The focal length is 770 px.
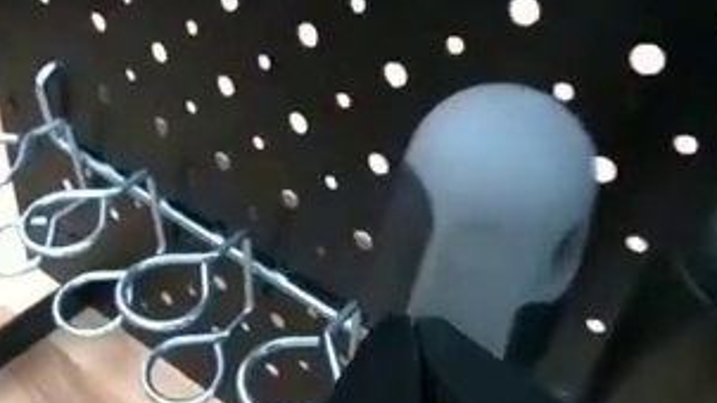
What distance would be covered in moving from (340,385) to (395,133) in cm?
10.7

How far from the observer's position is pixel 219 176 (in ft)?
0.747

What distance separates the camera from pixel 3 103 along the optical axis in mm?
279

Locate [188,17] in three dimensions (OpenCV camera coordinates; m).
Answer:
(-0.045, -0.049, 0.203)

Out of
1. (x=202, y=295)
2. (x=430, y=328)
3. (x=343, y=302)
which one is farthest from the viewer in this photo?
(x=202, y=295)

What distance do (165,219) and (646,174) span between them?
157mm

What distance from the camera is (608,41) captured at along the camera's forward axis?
14.3 centimetres

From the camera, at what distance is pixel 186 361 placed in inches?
12.39

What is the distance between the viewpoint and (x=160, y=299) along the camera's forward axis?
28.2 cm

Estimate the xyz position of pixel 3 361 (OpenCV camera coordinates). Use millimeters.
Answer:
(-150, 68, 318)

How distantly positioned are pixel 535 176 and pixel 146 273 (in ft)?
0.632

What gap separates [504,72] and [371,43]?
32 millimetres

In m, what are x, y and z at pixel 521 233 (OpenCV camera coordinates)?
(0.025, 0.005, 0.116)

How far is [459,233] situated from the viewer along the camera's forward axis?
0.381 feet

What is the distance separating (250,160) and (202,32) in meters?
0.037

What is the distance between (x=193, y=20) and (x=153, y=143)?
0.051 m

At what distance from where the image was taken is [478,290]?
119mm

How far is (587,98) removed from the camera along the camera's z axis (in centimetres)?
15.0

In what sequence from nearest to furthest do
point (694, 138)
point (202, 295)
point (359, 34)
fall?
point (694, 138) → point (359, 34) → point (202, 295)

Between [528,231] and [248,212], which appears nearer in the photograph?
[528,231]

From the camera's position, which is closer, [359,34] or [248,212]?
[359,34]

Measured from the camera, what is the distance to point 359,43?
17.5 centimetres

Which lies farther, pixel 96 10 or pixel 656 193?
pixel 96 10
